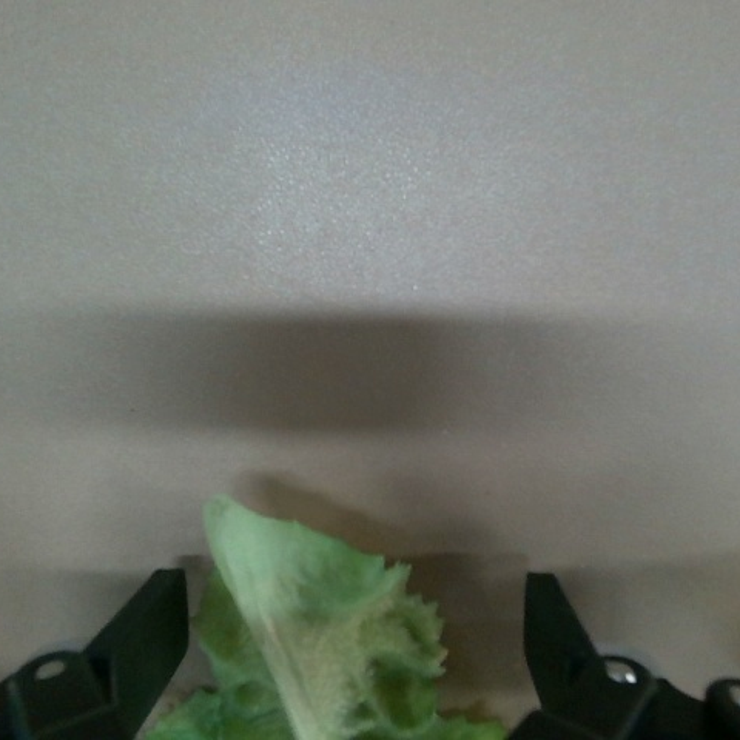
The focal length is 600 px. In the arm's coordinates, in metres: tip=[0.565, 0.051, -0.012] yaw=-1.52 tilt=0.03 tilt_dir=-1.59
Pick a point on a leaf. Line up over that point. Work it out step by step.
Leaf: pixel (313, 649)
Spot straight below the gripper: (362, 589)
Gap right in the picture ≈ -0.010 m
Gap up in the picture ≈ 0.003 m
Picture right, in the arm's axes = (cos(yaw), sin(yaw)) = (cos(-1.52), sin(-1.52)) = (0.051, -0.999)
Picture up, in the arm's axes = (-sin(yaw), cos(yaw)) = (0.999, 0.051)
Move = gap right × picture right + gap up × picture up = -0.010 × (0.051, -0.999) + 0.003 × (0.999, 0.051) = (0.002, 0.010) m
New position = tip + move = (0.565, 0.051) + (0.002, 0.010) = (0.567, 0.061) m
Distance to move = √(0.002² + 0.010²) = 0.010 m
Lined up already (within 0.02 m)? 0.010 < 0.02, so yes
